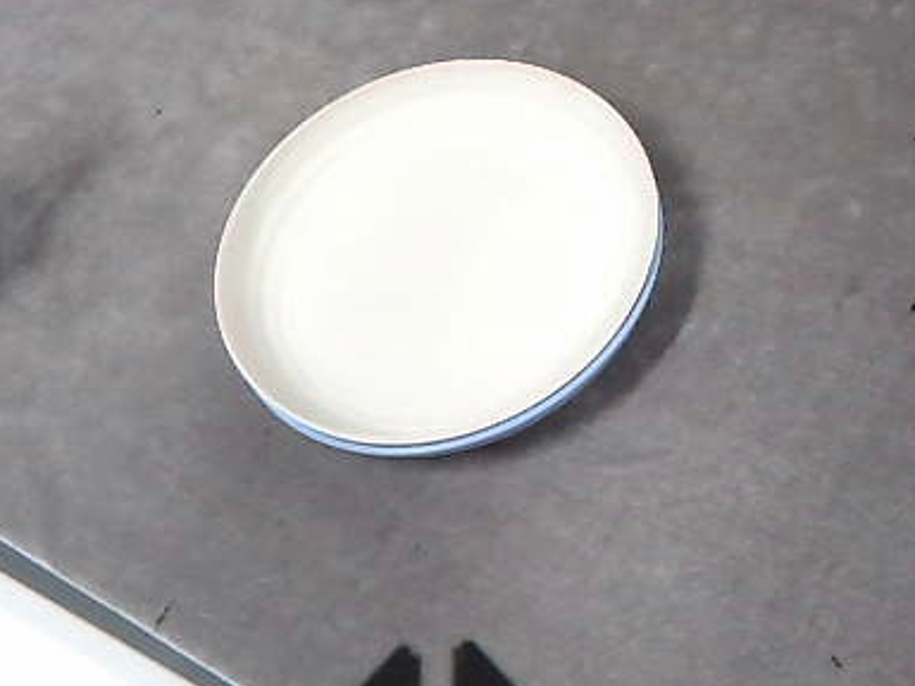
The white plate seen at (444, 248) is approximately 202 millimeters in width.
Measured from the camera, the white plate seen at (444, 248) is 501 millimeters away.
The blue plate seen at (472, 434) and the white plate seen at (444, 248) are 113 millimeters apart.
